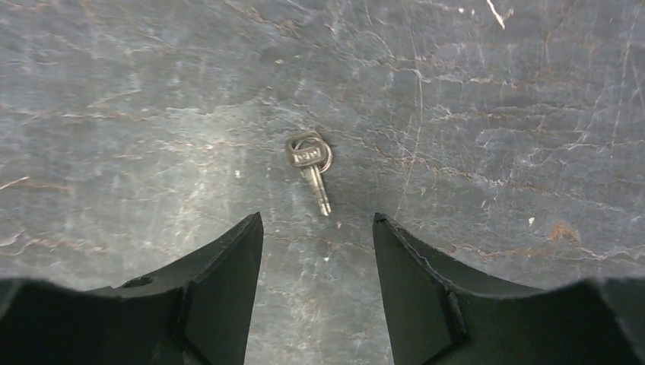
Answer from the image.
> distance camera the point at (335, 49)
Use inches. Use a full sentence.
The distance from the camera to the point at (335, 49) is 7.9in.
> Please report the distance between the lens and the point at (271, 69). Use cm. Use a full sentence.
Along the camera's viewing axis, the point at (271, 69) is 20.4cm out.
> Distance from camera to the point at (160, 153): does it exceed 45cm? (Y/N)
N.
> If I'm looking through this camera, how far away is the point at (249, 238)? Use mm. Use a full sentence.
The camera is separated from the point at (249, 238) by 123mm.
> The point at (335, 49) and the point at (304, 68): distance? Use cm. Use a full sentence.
The estimated distance from the point at (304, 68) to the point at (335, 49) is 2.2cm.
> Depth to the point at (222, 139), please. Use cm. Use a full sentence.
Along the camera's viewing axis, the point at (222, 139) is 20.9cm out.
